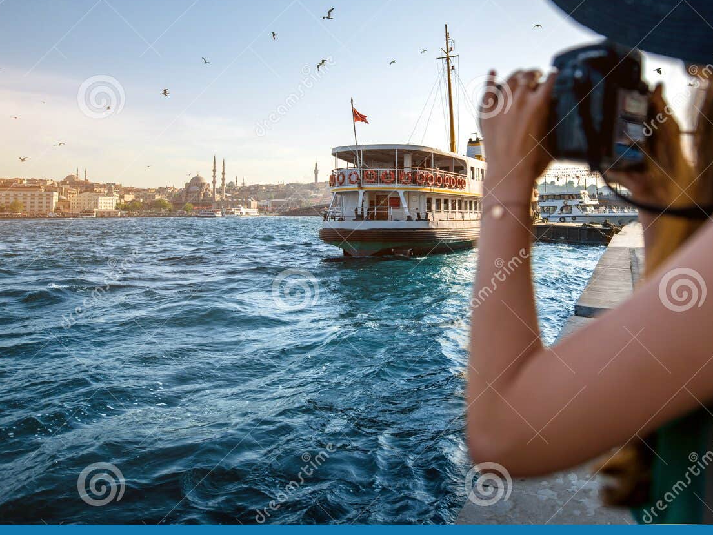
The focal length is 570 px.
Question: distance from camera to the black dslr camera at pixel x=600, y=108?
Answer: I'd say 0.463 metres.

